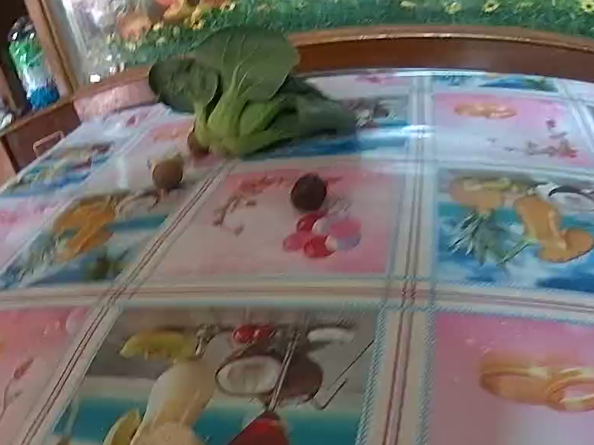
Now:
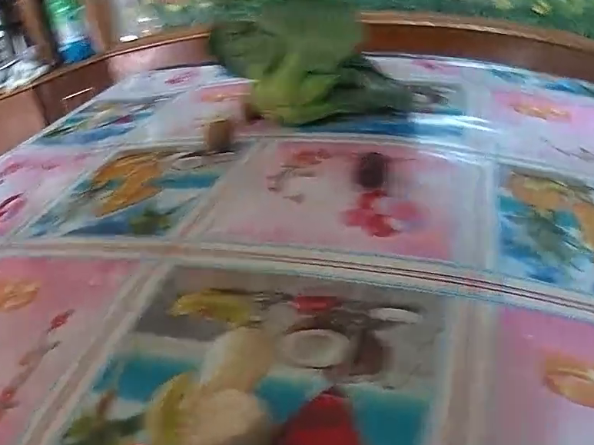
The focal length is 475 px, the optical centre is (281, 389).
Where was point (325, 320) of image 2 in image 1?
[260, 348]
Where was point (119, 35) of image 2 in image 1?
[83, 77]
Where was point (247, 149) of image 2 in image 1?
[195, 185]
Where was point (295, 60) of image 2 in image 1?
[233, 91]
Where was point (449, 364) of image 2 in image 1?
[383, 378]
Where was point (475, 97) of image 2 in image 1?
[419, 106]
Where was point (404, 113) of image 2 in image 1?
[347, 131]
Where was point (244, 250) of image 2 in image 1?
[188, 286]
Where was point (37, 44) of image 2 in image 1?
[0, 94]
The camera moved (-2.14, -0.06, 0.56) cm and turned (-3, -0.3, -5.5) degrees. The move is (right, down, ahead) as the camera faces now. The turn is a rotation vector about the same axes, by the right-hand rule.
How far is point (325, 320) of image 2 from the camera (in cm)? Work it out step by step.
Match in image 1: (260, 348)
Lens distortion: small
With the camera's turn undone = (260, 348) rotated by (3, 0.3, 5.5) degrees = (268, 321)
Parallax in x = 268 − 325 = -57 px
Pixels from centre = 268 − 281 = -13 px
Depth = (focal length × move right − pixels from centre × move ahead) ÷ parallax = (475 × (-2.14) − (-13) × 0.56) ÷ (-57) = (-1016.5 − (-7.28)) ÷ (-57) = -1009.22 ÷ (-57) = 17.7 cm
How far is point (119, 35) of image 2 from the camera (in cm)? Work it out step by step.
Match in image 1: (83, 77)
Lens distortion: too large to triangulate
Depth by eye ≈ 105.7 cm
